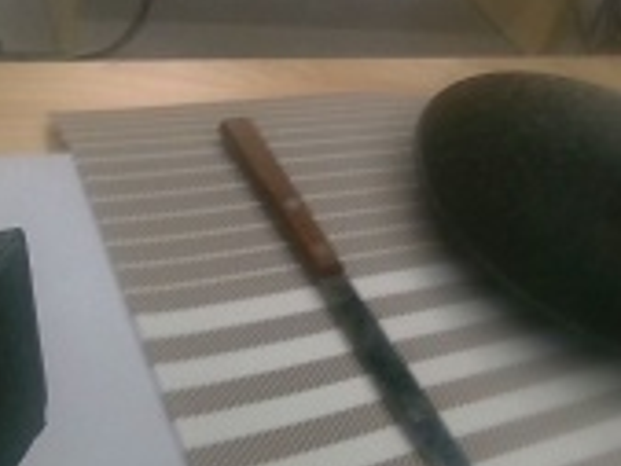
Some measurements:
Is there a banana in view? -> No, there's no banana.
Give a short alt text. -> Wooden-handled knife on striped placemat
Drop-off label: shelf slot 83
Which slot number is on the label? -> The label gives slot 83.
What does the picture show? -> A knife with a wooden handle lies on a striped woven placemat, with a large dark rounded object to its right and a pale flat surface to its left.
Pixel (200, 152) is how far from the camera? Tell me briefly. -> About 36.6 centimetres from the camera.
Could you estimate how far pixel (134, 394) is from the camera? Tell me briefly. -> Maybe 26.6 centimetres.
What distance separates the knife seen at (347, 310) from the camera? Tell me briefly. -> The depth is 31.2 centimetres.
